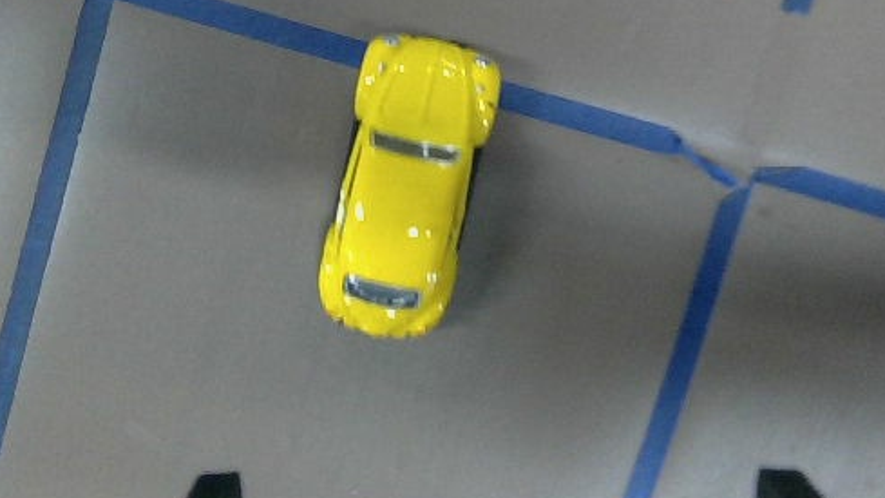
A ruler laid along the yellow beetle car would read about 4.0 in.
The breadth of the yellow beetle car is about 1.7 in.
